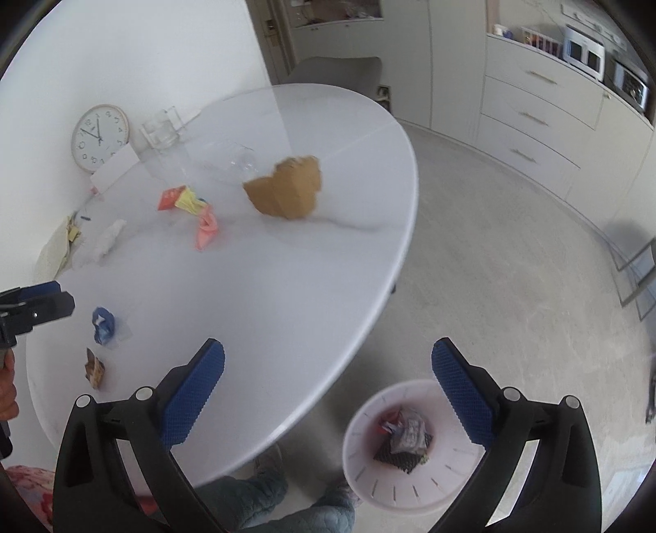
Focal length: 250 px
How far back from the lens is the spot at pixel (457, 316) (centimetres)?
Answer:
It's roughly 92 centimetres from the lens.
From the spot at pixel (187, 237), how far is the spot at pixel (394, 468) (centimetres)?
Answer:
They're about 61 centimetres apart.
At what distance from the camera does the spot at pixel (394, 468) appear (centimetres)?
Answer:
The camera is 42 centimetres from the spot at pixel (394, 468).
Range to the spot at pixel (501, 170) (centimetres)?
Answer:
I'd estimate 136 centimetres.
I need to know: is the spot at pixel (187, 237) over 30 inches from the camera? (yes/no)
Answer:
no
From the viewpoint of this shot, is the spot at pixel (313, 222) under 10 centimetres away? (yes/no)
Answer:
no
